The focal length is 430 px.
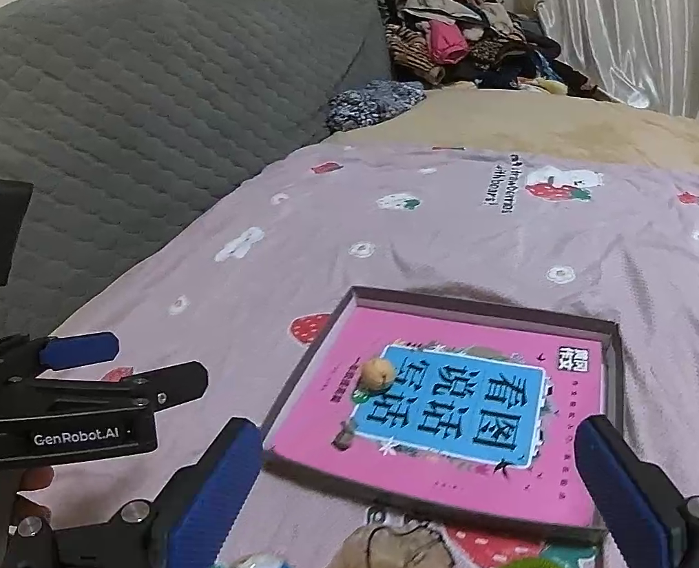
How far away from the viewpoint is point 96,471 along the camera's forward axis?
0.362m

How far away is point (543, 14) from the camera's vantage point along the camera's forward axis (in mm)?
1821

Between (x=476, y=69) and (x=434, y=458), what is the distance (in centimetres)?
169.1

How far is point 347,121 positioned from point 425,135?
11.50 inches

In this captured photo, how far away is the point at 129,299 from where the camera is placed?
59.5 cm

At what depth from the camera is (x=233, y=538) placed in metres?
0.299

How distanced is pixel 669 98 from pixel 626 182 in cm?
183.2

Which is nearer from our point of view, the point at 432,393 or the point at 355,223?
the point at 432,393

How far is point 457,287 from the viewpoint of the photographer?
0.487m

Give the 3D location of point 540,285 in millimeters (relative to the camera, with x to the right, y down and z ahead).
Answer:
(226, 1, 469)

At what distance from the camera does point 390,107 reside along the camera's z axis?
1230 millimetres

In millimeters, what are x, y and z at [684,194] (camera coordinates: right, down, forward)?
(614, -179, 593)

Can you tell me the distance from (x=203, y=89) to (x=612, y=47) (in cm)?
209.2

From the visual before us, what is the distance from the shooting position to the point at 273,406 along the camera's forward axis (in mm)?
380

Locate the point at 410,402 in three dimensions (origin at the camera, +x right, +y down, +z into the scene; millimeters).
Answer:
(55, 112, 384)

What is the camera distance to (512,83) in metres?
1.538

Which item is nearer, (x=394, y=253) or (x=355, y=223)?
(x=394, y=253)

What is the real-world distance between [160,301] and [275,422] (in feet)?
1.021

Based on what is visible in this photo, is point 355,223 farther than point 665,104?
No

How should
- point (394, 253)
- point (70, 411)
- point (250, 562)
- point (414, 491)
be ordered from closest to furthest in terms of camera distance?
point (70, 411) < point (250, 562) < point (414, 491) < point (394, 253)

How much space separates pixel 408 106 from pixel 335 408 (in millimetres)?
1164

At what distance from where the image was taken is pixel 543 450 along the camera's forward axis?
1.019 ft

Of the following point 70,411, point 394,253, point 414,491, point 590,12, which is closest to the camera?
point 70,411
